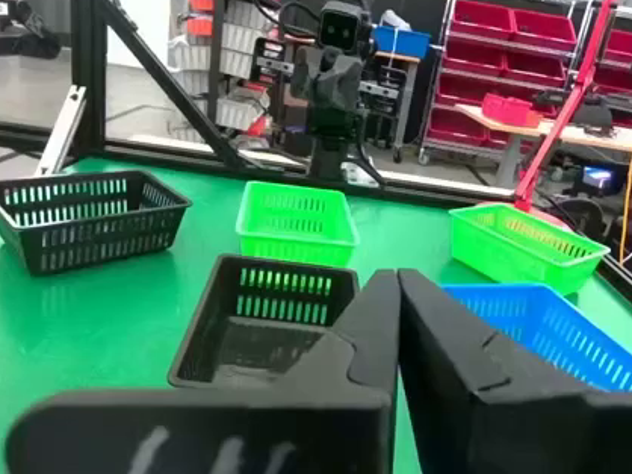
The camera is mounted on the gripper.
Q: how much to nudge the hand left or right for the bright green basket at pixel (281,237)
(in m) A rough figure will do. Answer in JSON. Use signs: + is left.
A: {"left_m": 0.07}
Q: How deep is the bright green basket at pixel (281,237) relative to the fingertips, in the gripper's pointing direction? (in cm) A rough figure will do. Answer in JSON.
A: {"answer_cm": 30}
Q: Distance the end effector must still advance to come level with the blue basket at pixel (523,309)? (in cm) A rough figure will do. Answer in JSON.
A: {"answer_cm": 28}
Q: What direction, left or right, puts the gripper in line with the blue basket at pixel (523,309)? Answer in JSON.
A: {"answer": "right"}
